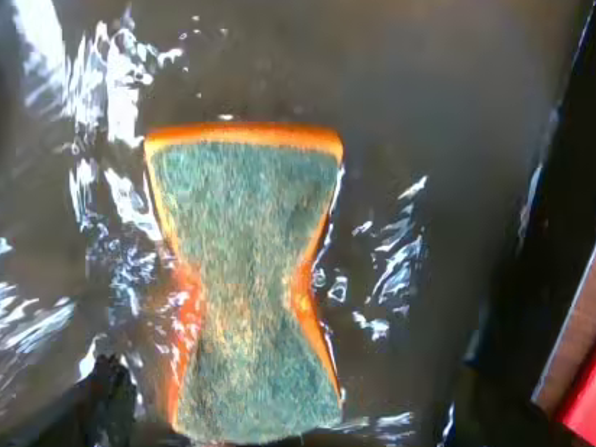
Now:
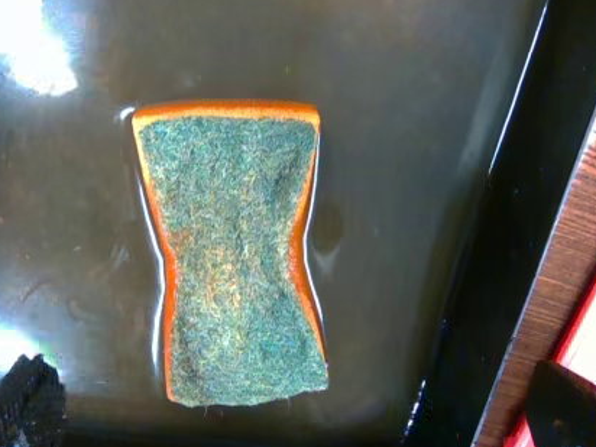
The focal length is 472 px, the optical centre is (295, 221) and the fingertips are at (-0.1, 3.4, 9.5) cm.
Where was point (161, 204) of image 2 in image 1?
[174, 232]
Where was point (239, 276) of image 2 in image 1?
[250, 311]
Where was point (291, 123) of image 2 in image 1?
[313, 154]
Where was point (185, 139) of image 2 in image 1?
[200, 166]
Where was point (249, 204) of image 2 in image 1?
[264, 236]
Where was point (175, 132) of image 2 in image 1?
[190, 158]
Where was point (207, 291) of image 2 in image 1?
[216, 325]
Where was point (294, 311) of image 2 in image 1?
[298, 340]
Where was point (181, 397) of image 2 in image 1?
[187, 428]
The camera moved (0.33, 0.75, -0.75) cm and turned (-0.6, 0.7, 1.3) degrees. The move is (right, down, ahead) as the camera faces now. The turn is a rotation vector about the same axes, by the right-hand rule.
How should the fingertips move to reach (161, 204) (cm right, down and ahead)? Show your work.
Same point in image 1: (174, 232)
Lens distortion: small
Corrected for the turn = (174, 232) rotated by (0.6, -0.7, -1.3) degrees = (168, 230)
Shift in y = 230 − 204 = 26 px
Pixels from centre = 230 − 221 = 9 px
Depth = (focal length × move down − pixels from centre × move ahead) / shift = (472 × 0.75 − 9 × (-0.75)) / 26 = (354 − (-6.75)) / 26 = 360.75 / 26 = 13.9 cm
Right of the camera = (x − centre x) × depth / focal length = (161 − 295) × 13.9 / 472 = -3.9 cm
Down from the camera = (y − centre y) × depth / focal length = (204 − 221) × 13.9 / 472 = -0.5 cm
Offset = (right, down, depth) − fingertips = (-3.9, -0.5, 13.9) − (-0.1, 3.4, 9.5) = (-3.8, -3.9, 4.4) cm
Between the fingers? no
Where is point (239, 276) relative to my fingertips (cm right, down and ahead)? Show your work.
Same point in image 1: (250, 311)
Lens distortion: small
Corrected for the turn = (250, 311) rotated by (0.6, -0.7, -1.3) degrees = (246, 307)
Shift in y = 307 − 276 = 31 px
Pixels from centre = 307 − 221 = 86 px
Depth = (focal length × move down − pixels from centre × move ahead) / shift = (472 × 0.75 − 86 × (-0.75)) / 31 = (354 − (-64.5)) / 31 = 418.5 / 31 = 13.5 cm
Right of the camera = (x − centre x) × depth / focal length = (239 − 295) × 13.5 / 472 = -1.6 cm
Down from the camera = (y − centre y) × depth / focal length = (276 − 221) × 13.5 / 472 = 1.6 cm
Offset = (right, down, depth) − fingertips = (-1.6, 1.6, 13.5) − (-0.1, 3.4, 9.5) = (-1.5, -1.8, 4.0) cm
Between the fingers? no
